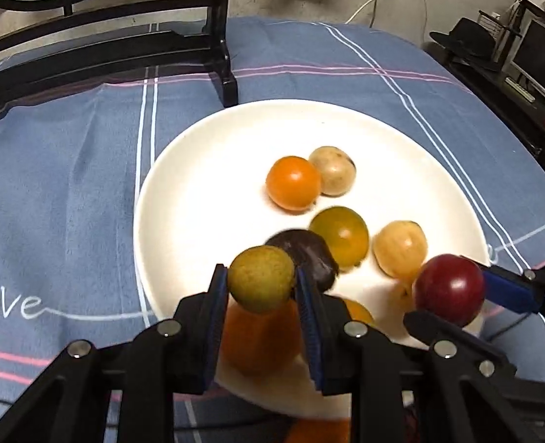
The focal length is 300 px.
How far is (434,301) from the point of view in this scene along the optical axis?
0.119 m

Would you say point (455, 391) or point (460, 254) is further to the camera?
point (460, 254)

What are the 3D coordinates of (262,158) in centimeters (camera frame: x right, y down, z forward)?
(-0.8, -5.2, 24.4)

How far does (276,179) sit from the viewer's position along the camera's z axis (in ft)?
0.657

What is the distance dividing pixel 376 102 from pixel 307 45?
6.11 inches

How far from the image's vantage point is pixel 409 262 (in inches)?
7.11

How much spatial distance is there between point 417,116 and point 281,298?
1.029ft

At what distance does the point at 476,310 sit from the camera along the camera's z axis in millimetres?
115

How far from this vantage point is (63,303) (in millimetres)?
156

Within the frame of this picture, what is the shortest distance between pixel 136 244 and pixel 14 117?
27.9cm

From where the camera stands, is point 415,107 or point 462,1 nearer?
point 415,107

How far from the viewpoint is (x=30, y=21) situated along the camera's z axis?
551 millimetres

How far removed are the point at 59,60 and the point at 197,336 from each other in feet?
1.135

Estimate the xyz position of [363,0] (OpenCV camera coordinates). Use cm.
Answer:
(33.9, -78.4, 83.1)

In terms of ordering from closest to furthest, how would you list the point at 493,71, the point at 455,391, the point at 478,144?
the point at 455,391
the point at 478,144
the point at 493,71

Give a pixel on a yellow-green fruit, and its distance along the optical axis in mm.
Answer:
[261, 277], 107 mm

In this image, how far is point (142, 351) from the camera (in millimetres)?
68

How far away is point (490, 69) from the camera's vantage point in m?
0.783
